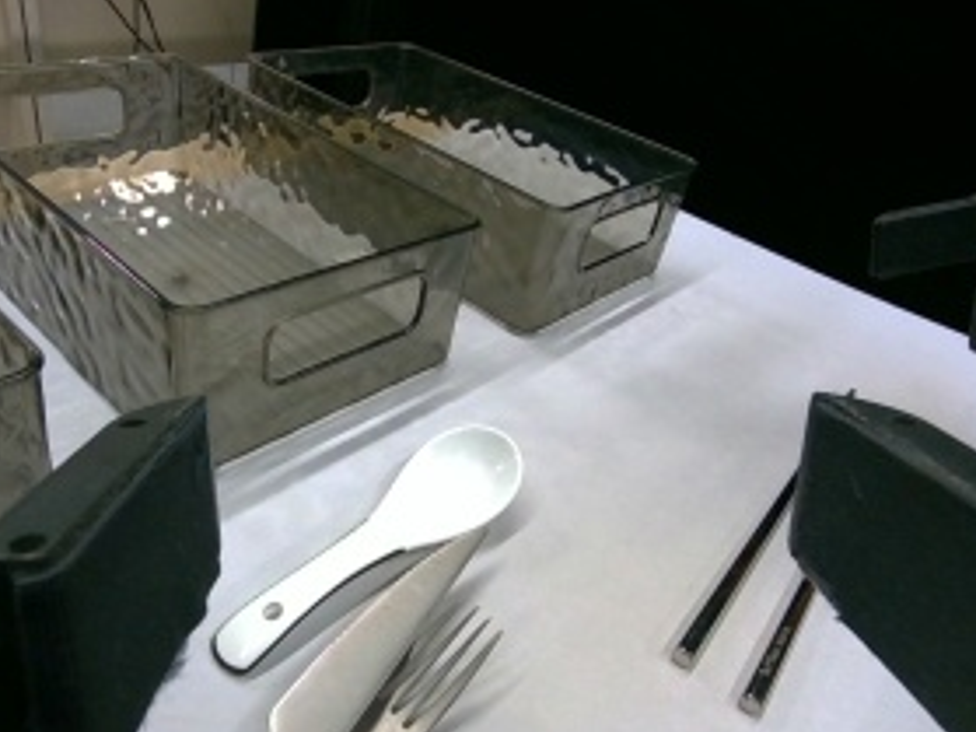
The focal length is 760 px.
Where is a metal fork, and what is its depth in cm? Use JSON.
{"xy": [418, 691], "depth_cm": 23.5}
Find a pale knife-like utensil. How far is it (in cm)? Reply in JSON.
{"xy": [320, 705], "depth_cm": 21.4}
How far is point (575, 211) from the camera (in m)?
0.378
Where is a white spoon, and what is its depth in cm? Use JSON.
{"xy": [456, 485], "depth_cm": 29.6}
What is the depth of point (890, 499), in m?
0.082
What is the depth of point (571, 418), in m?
0.363
